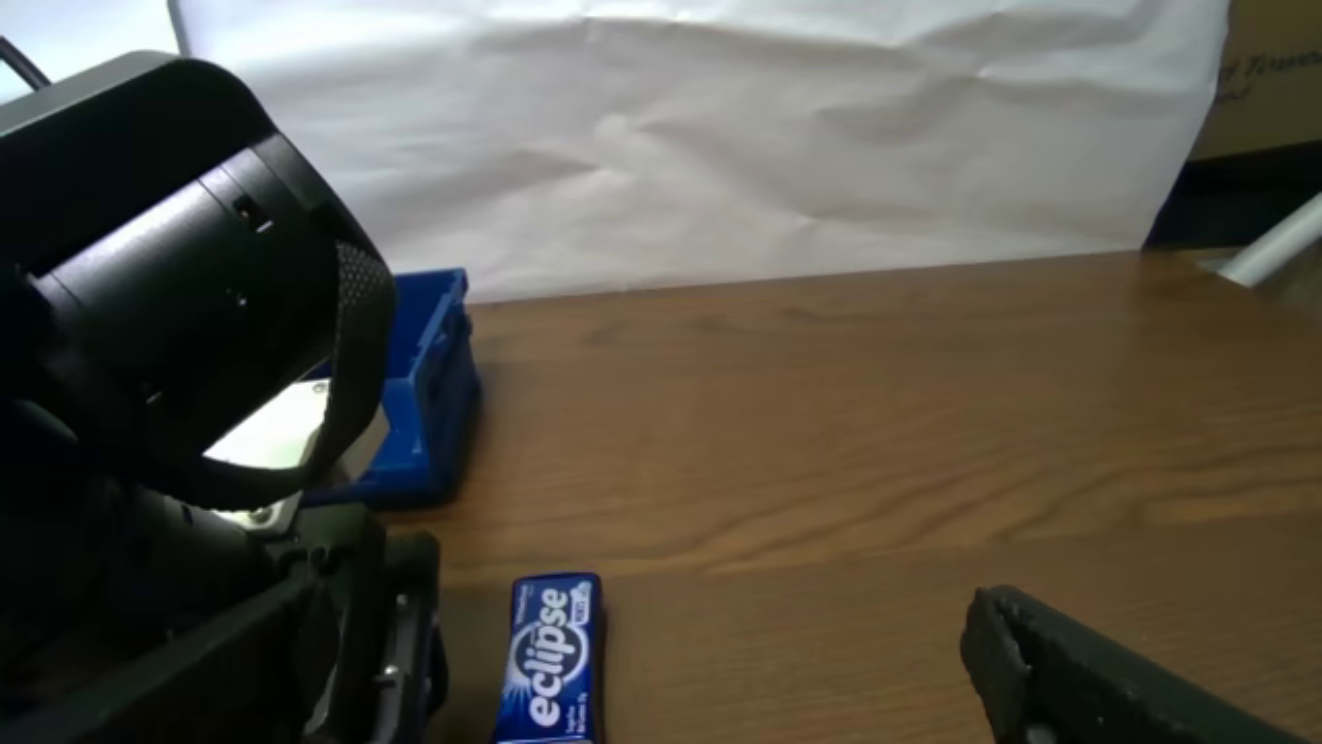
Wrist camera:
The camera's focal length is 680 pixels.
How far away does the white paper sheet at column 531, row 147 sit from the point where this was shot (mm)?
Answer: 545 mm
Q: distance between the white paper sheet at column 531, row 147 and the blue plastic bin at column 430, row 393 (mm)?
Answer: 262 mm
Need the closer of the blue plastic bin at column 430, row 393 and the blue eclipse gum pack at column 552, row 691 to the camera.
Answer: the blue eclipse gum pack
